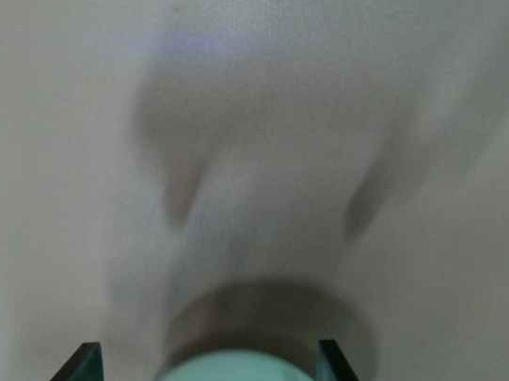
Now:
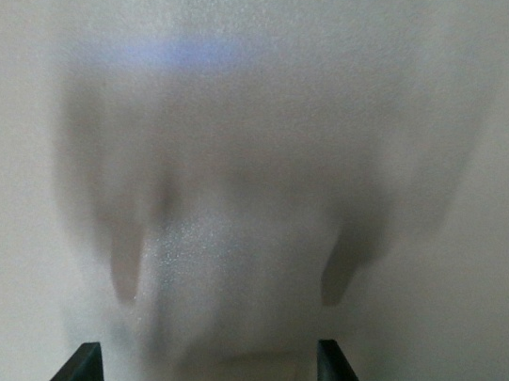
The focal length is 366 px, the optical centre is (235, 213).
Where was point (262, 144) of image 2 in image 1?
[299, 84]
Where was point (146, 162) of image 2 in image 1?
[197, 84]
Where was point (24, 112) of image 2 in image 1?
[102, 22]
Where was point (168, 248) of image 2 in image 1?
[201, 167]
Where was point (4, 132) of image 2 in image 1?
[81, 37]
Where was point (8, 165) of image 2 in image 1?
[79, 67]
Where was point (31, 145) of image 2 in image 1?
[102, 53]
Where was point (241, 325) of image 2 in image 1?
[250, 250]
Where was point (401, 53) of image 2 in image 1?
[432, 22]
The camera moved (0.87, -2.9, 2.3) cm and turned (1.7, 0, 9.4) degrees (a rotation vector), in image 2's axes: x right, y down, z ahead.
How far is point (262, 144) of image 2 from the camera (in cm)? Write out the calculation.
Match in image 1: (299, 84)
Lens distortion: small
Without the rotation = (299, 84) rotated by (-1.7, 0, -9.4) degrees = (278, 87)
Parallax in y = 87 - 144 = -57 px
Pixels from centre = 87 - 213 = -126 px
Depth = (focal length · move down - pixels from centre · move ahead) / parallax = (366 · (-2.9) - (-126) · 2.3) / (-57) = (-1061.4 - (-289.8)) / (-57) = -771.6 / (-57) = 13.5 cm
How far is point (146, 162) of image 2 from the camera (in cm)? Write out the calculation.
Match in image 1: (197, 84)
Lens distortion: small
Without the rotation = (197, 84) rotated by (-1.7, 0, -9.4) degrees = (178, 104)
Parallax in y = 104 - 162 = -58 px
Pixels from centre = 104 - 213 = -109 px
Depth = (focal length · move down - pixels from centre · move ahead) / parallax = (366 · (-2.9) - (-109) · 2.3) / (-58) = (-1061.4 - (-250.7)) / (-58) = -810.7 / (-58) = 14.0 cm
